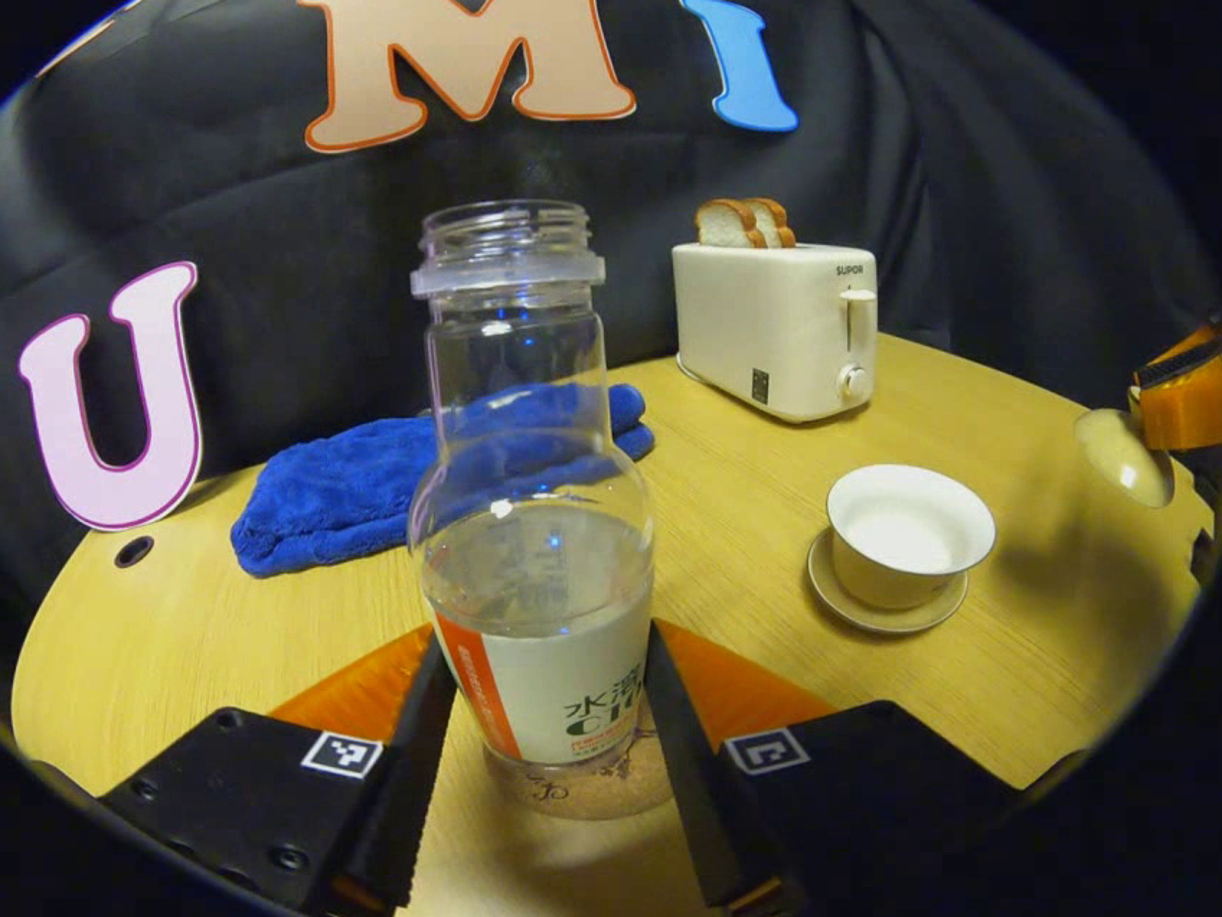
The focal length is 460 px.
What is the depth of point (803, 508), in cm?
25.1
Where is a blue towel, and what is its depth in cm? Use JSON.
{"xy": [323, 516], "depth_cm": 28.6}
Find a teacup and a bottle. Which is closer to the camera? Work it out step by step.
Teacup: at (912, 524), depth ≈ 16.6 cm
Bottle: at (528, 509), depth ≈ 8.6 cm
Compare the depths: 8.6 < 16.6
Closer: bottle
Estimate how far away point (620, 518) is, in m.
0.092
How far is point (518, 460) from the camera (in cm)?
8.6
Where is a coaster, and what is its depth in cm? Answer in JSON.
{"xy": [892, 622], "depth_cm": 14.6}
